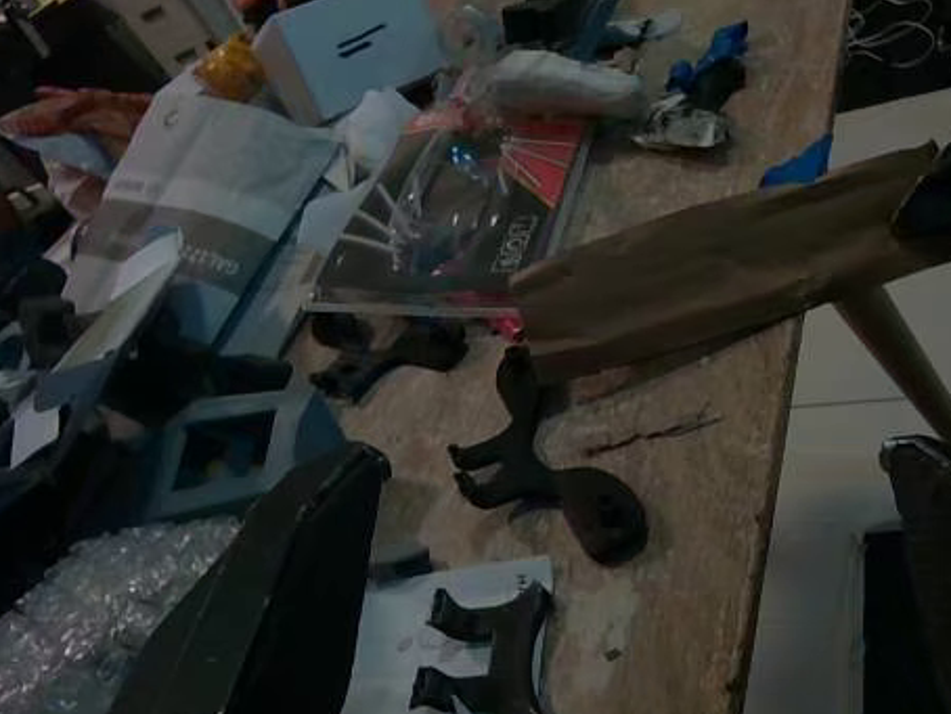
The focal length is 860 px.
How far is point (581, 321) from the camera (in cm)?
30.3
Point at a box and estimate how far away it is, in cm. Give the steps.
Pixel: (365, 36)
Opposite edges: (270, 82), (429, 10)
Size in the image = sqrt((429 - 270)^2 + (82 - 10)^2) = 175 px
Physical size ≈ 11.6 cm
Depth = focal length * physical size / size in the image = 860 * 11.6 / 175 = 57.0 cm
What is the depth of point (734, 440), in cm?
26.1
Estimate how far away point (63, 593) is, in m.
0.244
